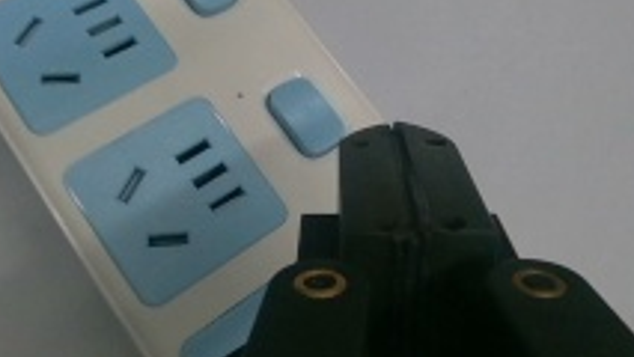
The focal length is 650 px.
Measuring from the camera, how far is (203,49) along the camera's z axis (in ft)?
0.481

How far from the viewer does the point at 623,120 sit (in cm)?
19.8

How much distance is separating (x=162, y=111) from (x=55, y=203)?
0.029m

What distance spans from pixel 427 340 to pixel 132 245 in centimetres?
6.9

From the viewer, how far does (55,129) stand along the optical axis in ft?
0.438

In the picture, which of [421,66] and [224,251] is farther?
[421,66]

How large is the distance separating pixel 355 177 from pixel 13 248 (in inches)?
3.97

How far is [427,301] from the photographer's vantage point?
0.081m

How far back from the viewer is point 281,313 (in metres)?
0.068

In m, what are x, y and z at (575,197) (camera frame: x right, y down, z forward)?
(0.075, 0.005, 0.186)

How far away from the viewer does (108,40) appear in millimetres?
143

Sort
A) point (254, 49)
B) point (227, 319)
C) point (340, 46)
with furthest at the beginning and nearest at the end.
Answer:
1. point (340, 46)
2. point (254, 49)
3. point (227, 319)

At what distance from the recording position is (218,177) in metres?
0.137

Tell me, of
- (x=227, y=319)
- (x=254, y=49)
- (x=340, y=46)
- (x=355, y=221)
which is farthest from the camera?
(x=340, y=46)

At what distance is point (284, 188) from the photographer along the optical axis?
140mm

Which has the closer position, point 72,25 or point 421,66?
point 72,25

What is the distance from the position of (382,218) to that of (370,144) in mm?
26

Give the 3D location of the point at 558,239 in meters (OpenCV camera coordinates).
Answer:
(0.068, 0.017, 0.180)

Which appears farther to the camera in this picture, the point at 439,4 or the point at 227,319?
the point at 439,4

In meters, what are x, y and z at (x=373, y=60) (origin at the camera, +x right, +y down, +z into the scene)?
(0.017, -0.035, 0.189)

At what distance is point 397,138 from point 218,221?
43mm

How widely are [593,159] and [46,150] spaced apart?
0.150 metres

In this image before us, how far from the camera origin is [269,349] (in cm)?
6.3
